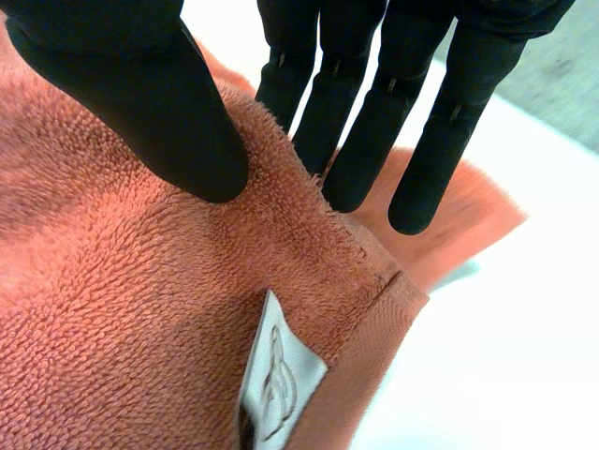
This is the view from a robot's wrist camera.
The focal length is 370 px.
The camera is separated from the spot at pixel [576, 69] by 498 mm.
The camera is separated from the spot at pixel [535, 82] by 534 mm.
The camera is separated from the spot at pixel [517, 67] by 543 mm.
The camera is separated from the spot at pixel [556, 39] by 503 mm.
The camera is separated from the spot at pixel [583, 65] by 492 mm.
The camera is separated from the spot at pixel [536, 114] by 545 mm.
